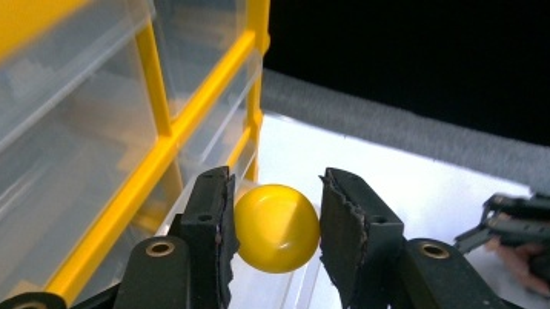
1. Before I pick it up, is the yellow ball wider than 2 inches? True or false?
false
